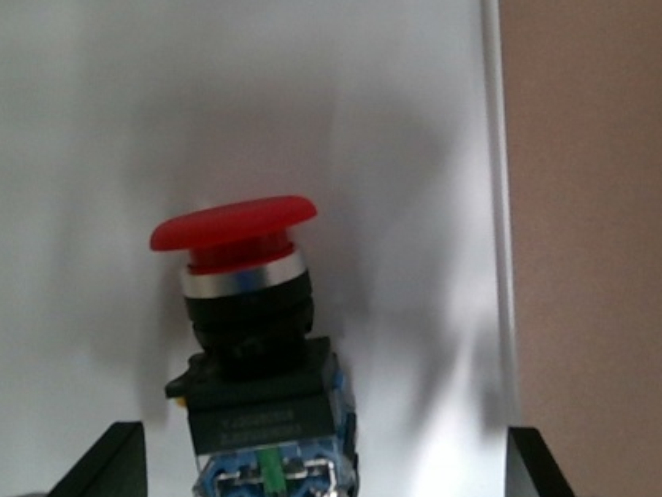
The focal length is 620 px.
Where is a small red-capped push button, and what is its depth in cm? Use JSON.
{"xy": [232, 238], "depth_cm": 14.3}
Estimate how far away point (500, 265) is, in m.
0.174
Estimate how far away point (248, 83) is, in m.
0.172
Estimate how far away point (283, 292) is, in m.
0.147
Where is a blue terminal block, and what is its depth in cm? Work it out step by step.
Pixel: (264, 394)
Endpoints: (167, 393), (337, 359)
Span in the image = sqrt((337 - 167)^2 + (393 - 359)^2) = 173 px
True span ≈ 4.2 cm
Distance = focal length * true span / span in the image = 620 * 4.2 / 173 = 15.1 cm
